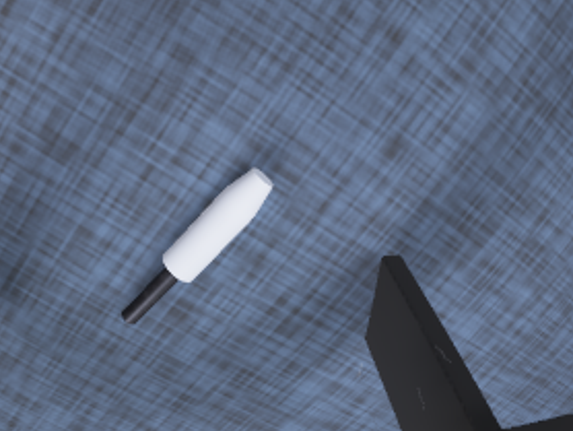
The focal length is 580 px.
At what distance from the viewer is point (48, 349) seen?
0.429 ft

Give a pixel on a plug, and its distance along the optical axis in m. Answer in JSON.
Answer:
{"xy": [205, 240], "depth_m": 0.113}

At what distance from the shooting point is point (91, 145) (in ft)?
0.358

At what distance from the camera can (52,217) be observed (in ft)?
0.377

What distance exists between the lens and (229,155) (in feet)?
0.374

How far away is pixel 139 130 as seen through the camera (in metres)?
0.109

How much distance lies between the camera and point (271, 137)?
4.47 inches

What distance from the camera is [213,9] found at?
101mm
